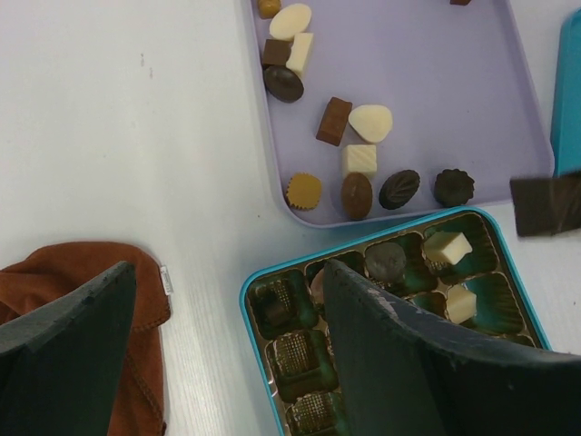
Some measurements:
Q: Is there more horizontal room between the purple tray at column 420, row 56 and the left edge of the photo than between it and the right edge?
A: Yes
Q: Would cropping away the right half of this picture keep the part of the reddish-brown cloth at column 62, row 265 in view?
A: Yes
